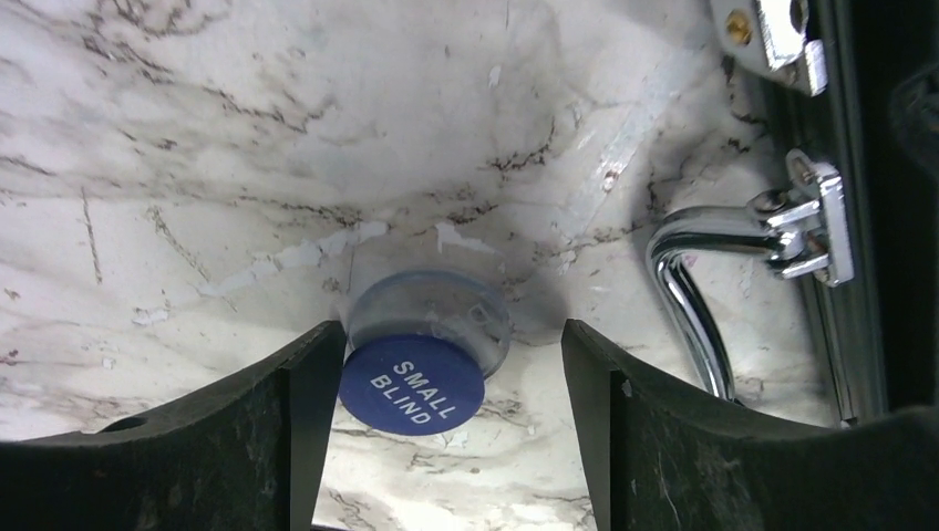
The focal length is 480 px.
Is the blue small-blind button seen at x=412, y=387 to the gripper's left or to its right? Reply in plain English. Left for the blue small-blind button seen at x=412, y=387.
